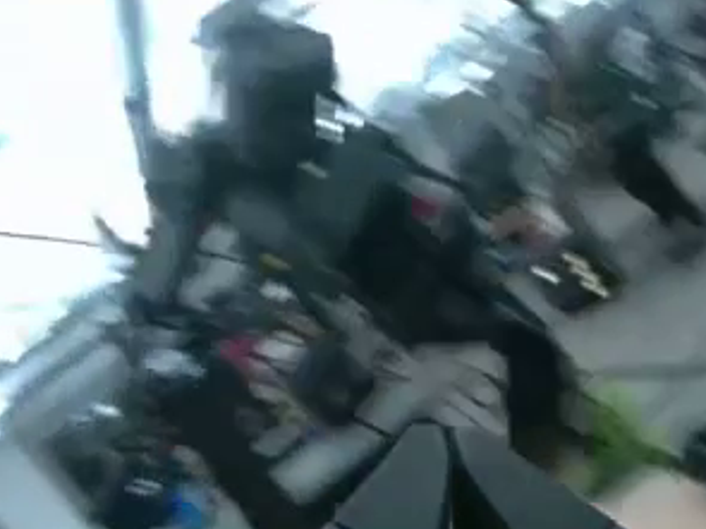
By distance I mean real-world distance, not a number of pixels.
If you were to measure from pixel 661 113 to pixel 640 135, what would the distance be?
14.9 cm

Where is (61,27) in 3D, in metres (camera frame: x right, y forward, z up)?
(-1.245, 3.457, 1.007)

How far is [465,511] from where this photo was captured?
9.0 cm

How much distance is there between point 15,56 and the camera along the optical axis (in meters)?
3.44

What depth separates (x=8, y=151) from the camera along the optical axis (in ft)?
11.68

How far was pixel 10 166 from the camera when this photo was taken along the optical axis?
3.58 m

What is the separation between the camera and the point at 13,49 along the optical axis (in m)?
3.43

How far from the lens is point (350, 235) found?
1.462 ft

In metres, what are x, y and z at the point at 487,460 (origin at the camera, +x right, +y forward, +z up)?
(0.016, 0.091, -0.023)

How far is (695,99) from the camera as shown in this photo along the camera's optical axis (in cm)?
401.1

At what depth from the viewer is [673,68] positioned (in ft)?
13.14

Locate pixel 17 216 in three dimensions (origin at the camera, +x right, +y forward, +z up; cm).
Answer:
(-153.1, 364.5, 21.4)

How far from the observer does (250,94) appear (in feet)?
1.43
